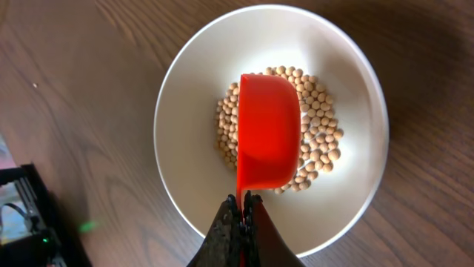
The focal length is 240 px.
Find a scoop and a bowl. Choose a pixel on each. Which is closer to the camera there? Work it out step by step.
Scoop: at (269, 104), depth ≈ 9.8 cm
Bowl: at (265, 35), depth ≈ 18.2 cm
Depths: 9.8 < 18.2
Closer to the camera: scoop
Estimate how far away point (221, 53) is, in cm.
19.9
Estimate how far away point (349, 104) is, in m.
0.173
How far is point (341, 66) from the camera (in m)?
0.157
